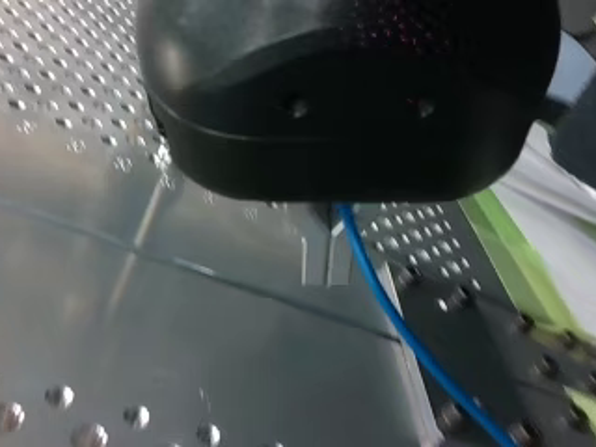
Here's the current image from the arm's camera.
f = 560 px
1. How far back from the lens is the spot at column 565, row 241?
Approximately 444 mm.
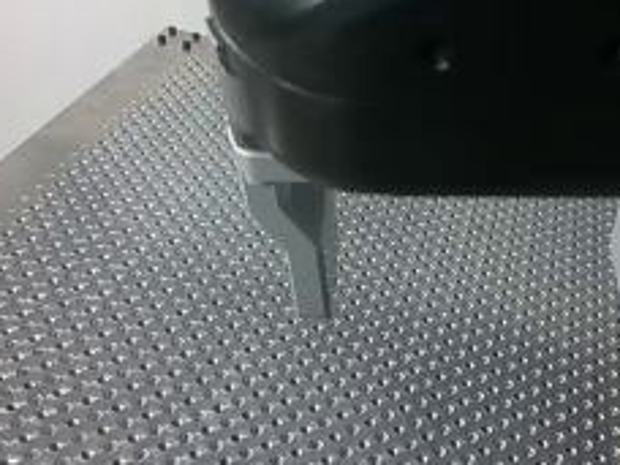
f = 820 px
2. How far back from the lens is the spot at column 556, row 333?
Approximately 655 mm.
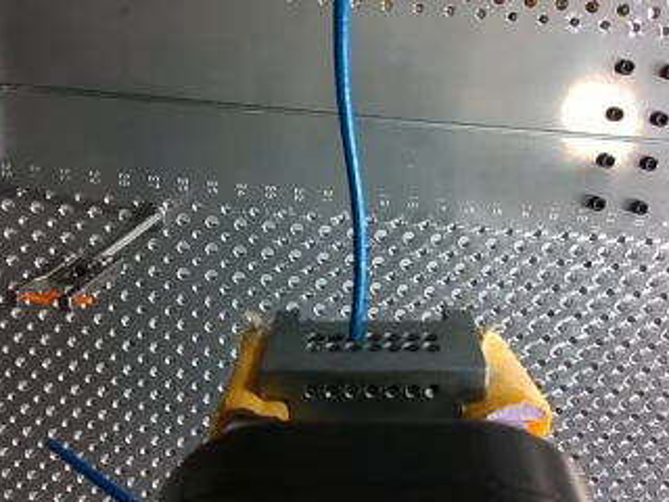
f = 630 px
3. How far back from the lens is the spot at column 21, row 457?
Approximately 508 mm.
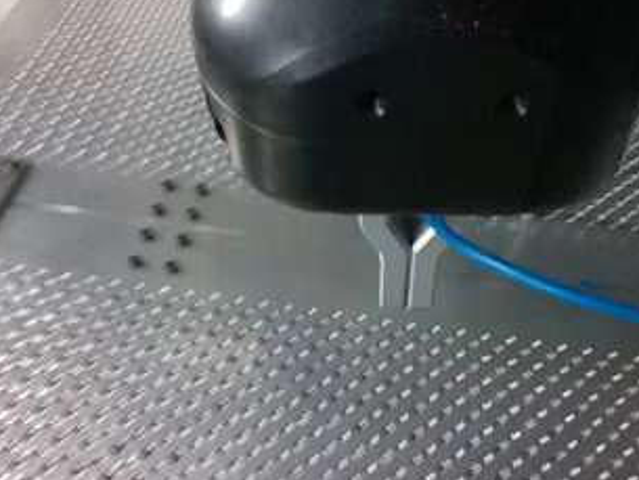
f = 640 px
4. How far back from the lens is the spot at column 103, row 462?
Approximately 431 mm.
